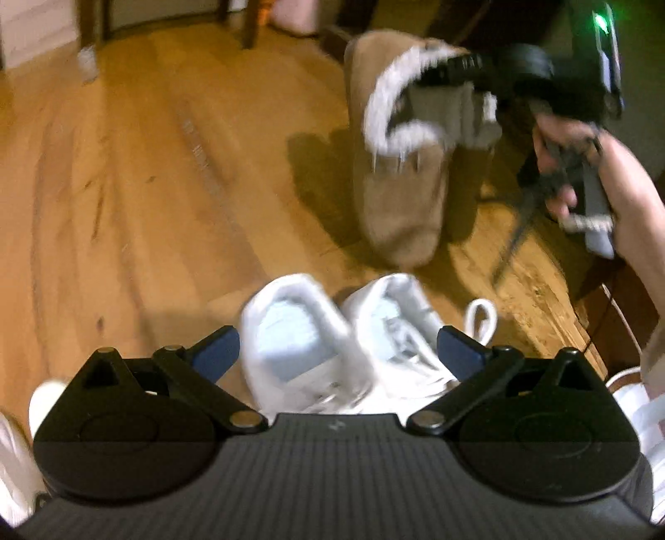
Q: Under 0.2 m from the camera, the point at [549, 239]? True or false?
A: false
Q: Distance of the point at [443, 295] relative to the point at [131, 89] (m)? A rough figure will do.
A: 0.67 m
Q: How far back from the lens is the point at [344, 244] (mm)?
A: 371 mm
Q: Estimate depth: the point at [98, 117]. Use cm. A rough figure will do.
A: 38 cm
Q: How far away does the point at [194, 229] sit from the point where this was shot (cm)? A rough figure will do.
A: 33 cm
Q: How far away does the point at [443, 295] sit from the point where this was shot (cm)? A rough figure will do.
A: 37 cm
